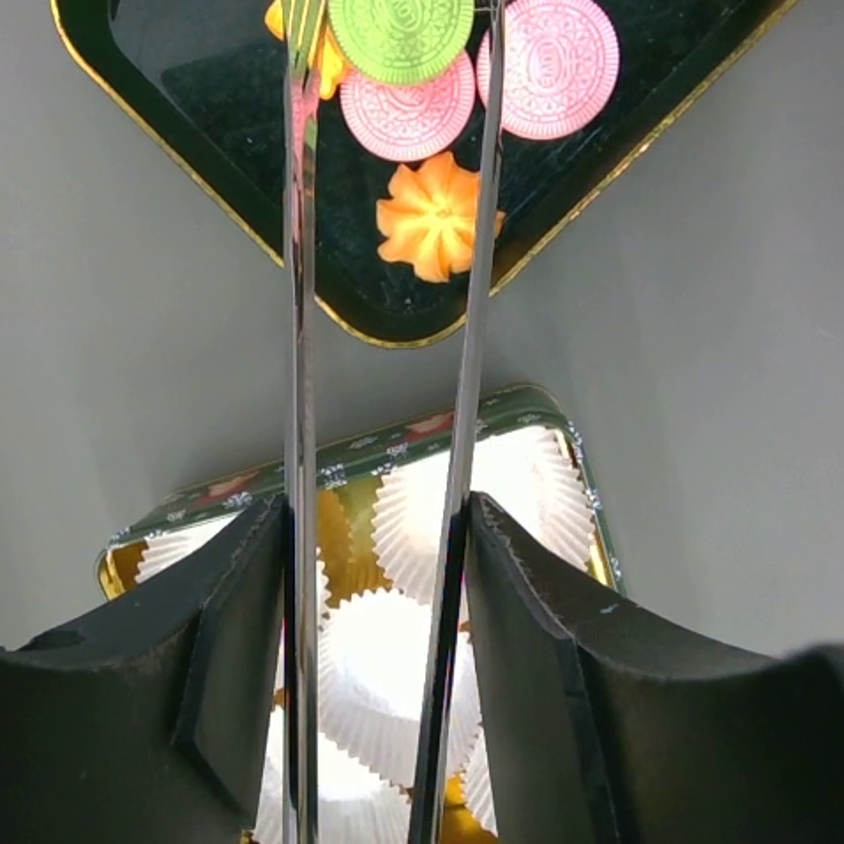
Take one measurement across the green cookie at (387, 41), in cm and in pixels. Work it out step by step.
Physical size ≈ 3.9 cm
Edge pixels: (338, 41), (467, 41)
Apparent size = 467 - 338 = 129 px
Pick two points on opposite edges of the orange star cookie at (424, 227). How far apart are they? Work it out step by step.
Physical size ≈ 4.1 cm
Edge pixels: (420, 280), (431, 157)
Apparent size = √((431 - 420)² + (280 - 157)²) = 123 px
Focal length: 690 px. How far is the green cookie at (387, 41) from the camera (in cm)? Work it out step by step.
Depth = focal length × physical size / apparent size = 690 × 3.9 / 129 = 20.9 cm
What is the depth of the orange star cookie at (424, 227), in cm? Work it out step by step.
Depth = focal length × physical size / apparent size = 690 × 4.1 / 123 = 23.0 cm
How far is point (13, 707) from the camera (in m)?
0.045
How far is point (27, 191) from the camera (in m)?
0.265
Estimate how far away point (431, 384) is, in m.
0.260
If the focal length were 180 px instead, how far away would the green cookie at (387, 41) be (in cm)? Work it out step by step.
Depth = focal length × physical size / apparent size = 180 × 3.9 / 129 = 5.4 cm
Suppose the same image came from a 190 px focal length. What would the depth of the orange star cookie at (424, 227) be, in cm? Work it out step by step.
Depth = focal length × physical size / apparent size = 190 × 4.1 / 123 = 6.3 cm
